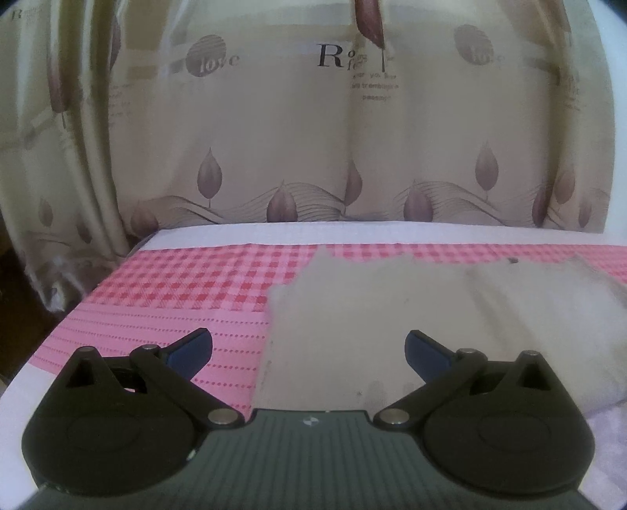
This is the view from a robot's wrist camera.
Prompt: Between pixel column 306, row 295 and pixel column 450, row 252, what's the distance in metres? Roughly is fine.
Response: 0.24 m

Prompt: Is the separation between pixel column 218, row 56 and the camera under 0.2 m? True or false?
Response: false

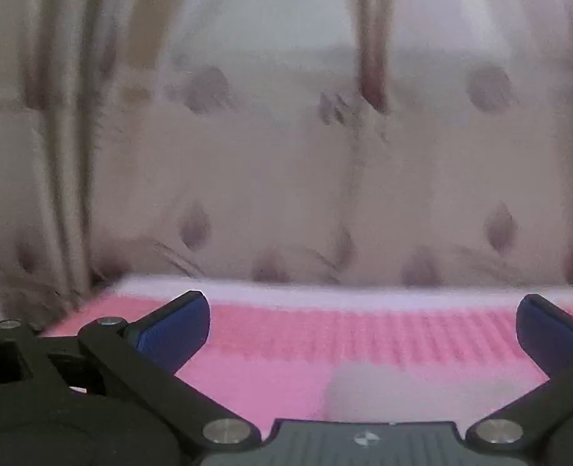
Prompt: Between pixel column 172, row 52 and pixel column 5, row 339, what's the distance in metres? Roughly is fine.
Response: 0.71 m

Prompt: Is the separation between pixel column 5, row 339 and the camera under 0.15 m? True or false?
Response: true

